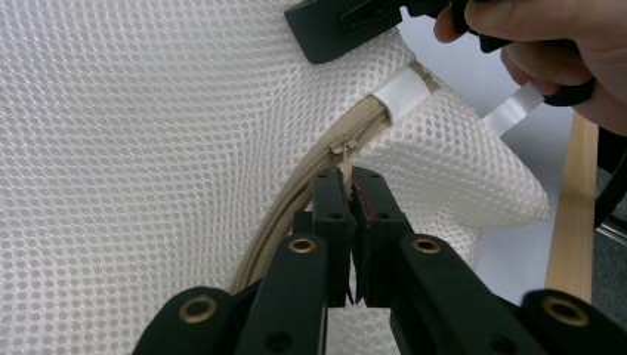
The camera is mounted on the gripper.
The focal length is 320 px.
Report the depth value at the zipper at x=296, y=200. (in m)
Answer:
0.121 m
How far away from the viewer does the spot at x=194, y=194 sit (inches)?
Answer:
6.4 in
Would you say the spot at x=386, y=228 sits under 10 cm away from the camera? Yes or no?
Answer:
yes
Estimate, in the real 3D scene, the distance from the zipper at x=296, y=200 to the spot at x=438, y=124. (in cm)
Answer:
7.0 cm
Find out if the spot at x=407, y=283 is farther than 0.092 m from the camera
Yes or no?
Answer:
no
